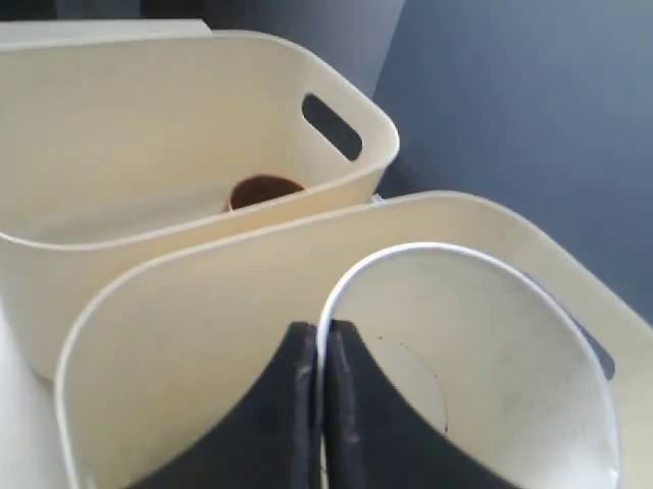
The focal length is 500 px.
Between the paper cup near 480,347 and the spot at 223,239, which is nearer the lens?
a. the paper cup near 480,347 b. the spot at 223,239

a

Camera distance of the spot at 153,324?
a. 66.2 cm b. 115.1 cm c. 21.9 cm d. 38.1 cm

c

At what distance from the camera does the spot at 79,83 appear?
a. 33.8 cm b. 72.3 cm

a

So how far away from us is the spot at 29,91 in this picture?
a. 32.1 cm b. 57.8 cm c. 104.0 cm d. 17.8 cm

a

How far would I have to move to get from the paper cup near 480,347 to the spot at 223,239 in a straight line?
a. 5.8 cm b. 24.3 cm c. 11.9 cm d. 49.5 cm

c

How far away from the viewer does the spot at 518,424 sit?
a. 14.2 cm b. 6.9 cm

a

